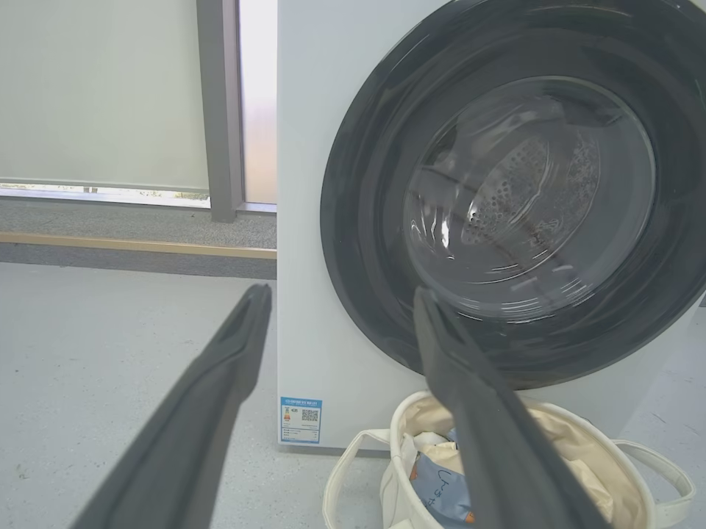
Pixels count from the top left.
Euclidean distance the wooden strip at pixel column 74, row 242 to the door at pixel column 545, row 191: 141 centimetres
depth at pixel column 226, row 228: 125 centimetres
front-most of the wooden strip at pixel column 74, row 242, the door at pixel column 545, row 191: The door
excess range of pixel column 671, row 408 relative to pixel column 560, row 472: 75 centimetres
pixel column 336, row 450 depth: 64 centimetres
